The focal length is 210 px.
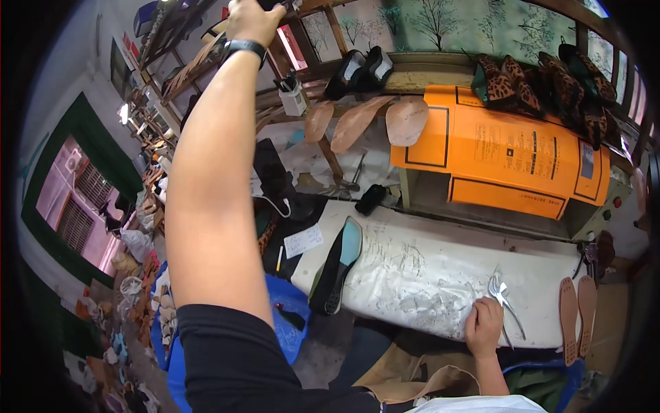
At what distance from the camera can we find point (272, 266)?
24.38 inches

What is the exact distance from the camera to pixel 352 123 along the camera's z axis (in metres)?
0.382

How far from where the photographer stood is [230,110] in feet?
0.584

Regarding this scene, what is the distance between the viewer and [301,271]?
22.76 inches

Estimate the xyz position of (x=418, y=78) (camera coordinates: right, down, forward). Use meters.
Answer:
(0.196, -0.305, 0.435)

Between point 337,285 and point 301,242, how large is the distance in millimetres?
206

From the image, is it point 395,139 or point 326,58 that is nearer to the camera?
point 395,139

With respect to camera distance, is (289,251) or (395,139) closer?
(395,139)

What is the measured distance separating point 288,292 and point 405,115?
1393 millimetres

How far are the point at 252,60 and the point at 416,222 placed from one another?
0.533 m

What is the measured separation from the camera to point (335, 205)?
2.257ft

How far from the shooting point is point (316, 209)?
0.703 m

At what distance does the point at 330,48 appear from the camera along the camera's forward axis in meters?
0.583

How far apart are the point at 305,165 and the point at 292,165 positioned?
6.7cm

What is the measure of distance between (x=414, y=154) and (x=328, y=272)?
326 millimetres

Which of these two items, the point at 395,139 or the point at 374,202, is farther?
the point at 374,202

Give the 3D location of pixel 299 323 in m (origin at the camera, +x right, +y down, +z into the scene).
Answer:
(-0.251, 0.769, 1.151)

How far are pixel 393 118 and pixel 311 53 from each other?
0.520m

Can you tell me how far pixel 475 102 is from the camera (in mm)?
321

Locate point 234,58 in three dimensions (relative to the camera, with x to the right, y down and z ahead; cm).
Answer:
(-13.1, -18.0, 19.6)

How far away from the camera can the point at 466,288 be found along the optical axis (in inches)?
15.94
